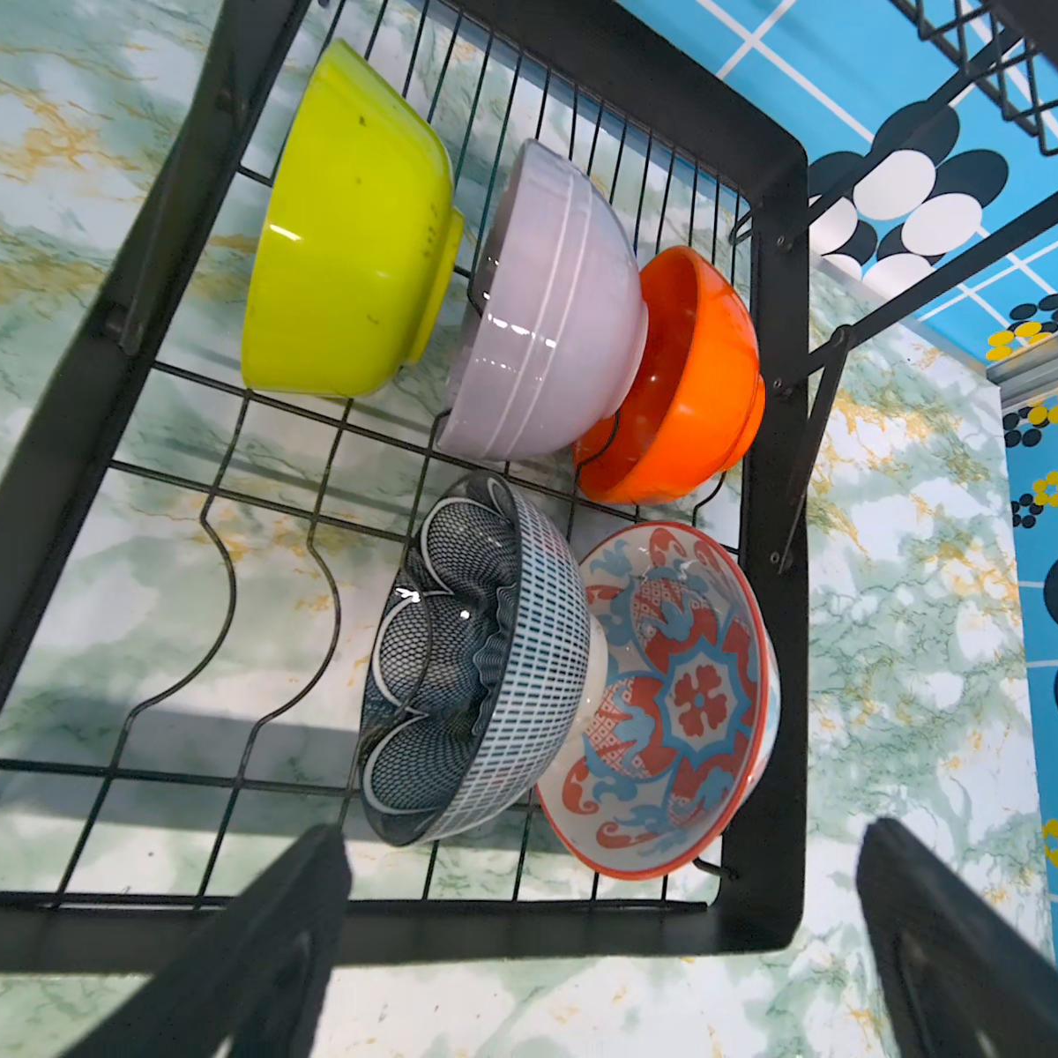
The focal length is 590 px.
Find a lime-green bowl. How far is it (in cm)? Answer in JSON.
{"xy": [362, 233], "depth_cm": 17.8}
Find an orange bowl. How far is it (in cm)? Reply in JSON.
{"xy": [680, 431], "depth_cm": 22.9}
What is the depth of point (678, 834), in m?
0.206
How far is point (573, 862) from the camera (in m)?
0.274
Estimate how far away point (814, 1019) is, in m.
0.319
